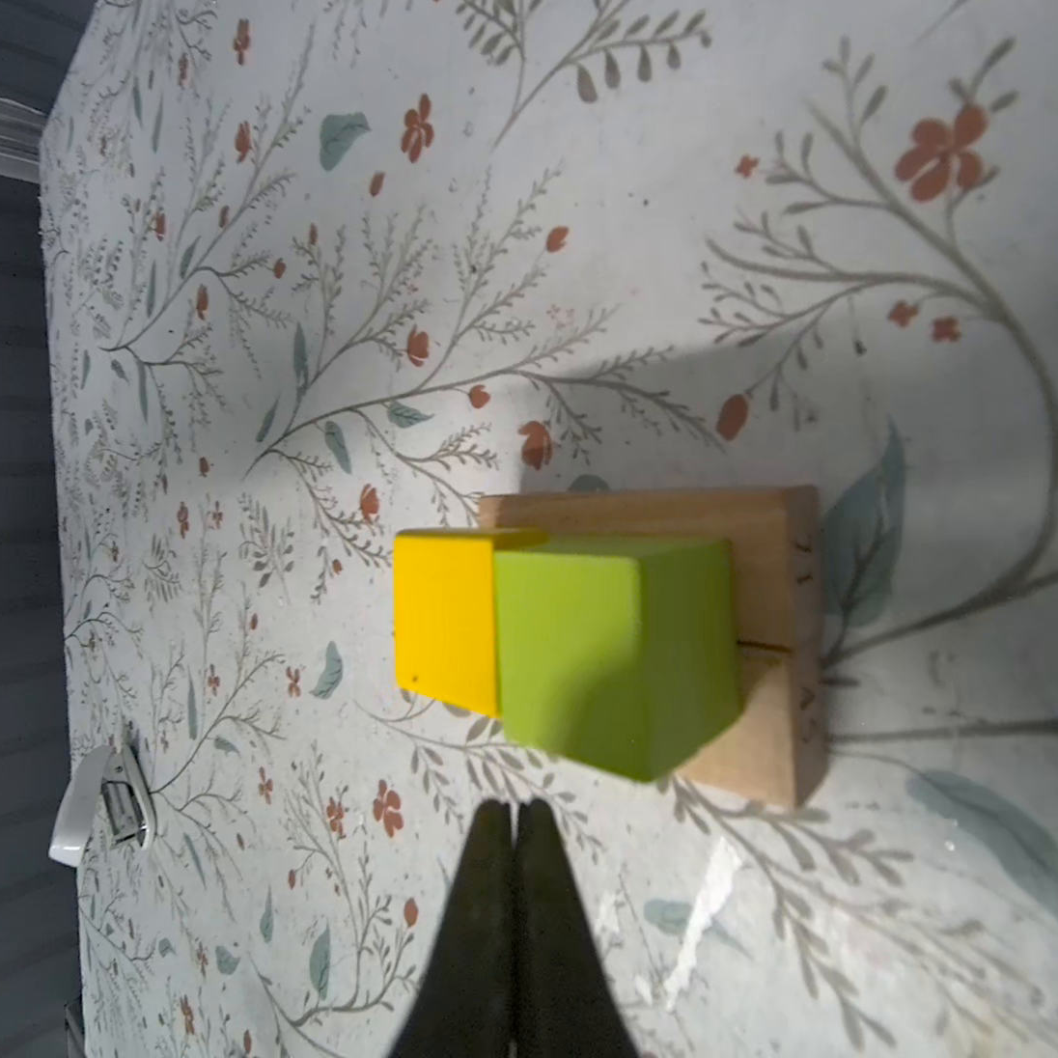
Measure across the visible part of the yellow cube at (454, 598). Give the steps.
Real size ≈ 3.3 cm
Edge pixels: (428, 695), (473, 529)
Apparent size = √((473 − 428)² + (695 − 529)²) = 172 px
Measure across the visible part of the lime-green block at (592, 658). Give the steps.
Real size ≈ 3.9 cm
Edge pixels: (498, 662), (735, 654)
Apparent size = √((735 − 498)² + (662 − 654)²) = 237 px
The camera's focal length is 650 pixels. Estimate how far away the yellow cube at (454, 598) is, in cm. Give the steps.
Depth = focal length × real size / apparent size = 650 × 3.3 / 172 = 12.5 cm
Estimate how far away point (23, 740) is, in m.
0.571
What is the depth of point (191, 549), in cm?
33.0
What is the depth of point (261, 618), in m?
0.276
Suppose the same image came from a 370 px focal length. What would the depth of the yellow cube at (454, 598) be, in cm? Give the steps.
Depth = focal length × real size / apparent size = 370 × 3.3 / 172 = 7.1 cm
